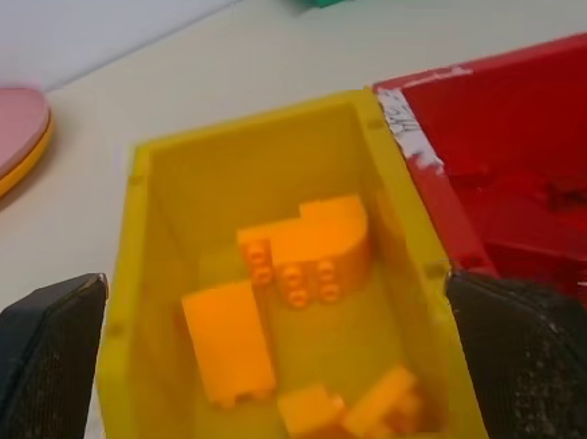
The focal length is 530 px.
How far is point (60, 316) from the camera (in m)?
0.08
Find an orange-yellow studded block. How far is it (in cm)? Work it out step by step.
Position in the image: (224, 319)
Endpoints: (216, 287), (244, 395)
Span in pixels = sqrt((244 - 216)**2 + (395 - 287)**2) = 112 px
Actual span ~ 4.7 cm
Distance from the camera = focal length * actual span / span in pixels = 530 * 4.7 / 112 = 22.2 cm
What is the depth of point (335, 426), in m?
0.19
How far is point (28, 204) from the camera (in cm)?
40.0
